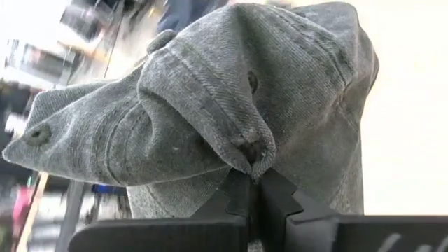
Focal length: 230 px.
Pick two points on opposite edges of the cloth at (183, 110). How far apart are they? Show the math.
True size: about 18.3 cm
Edges: (31, 114), (362, 107)
Apparent size = sqrt((362 - 31)^2 + (114 - 107)^2) = 331 px
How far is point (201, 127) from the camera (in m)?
0.087
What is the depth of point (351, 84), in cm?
11.0
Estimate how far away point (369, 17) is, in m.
0.312
